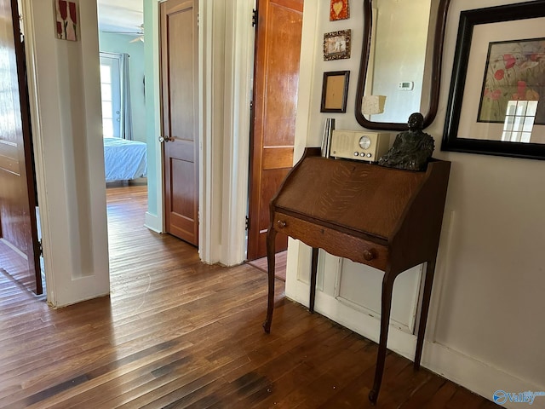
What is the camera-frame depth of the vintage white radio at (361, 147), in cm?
189.9
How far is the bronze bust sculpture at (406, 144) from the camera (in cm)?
170.8
